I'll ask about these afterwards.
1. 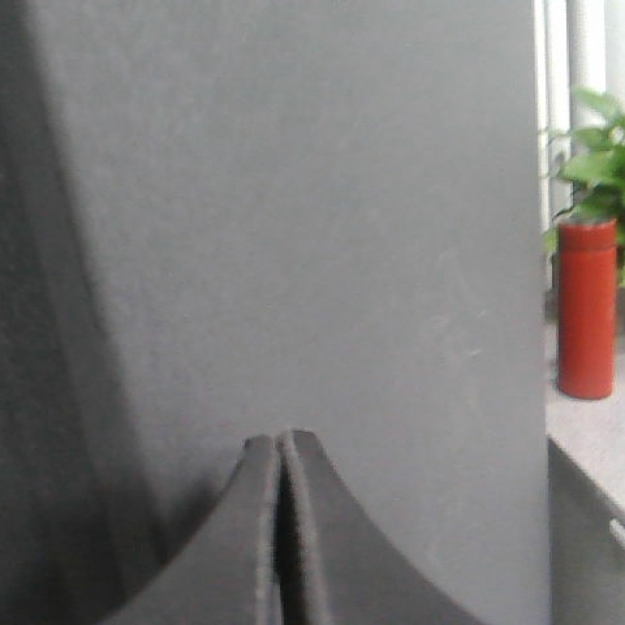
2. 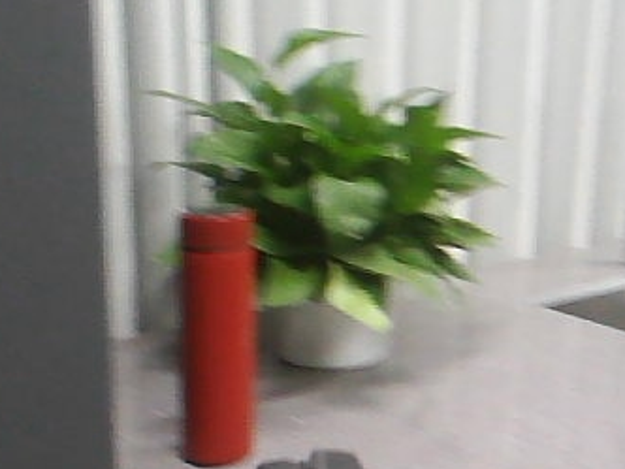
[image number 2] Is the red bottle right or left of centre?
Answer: left
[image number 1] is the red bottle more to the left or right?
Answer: right
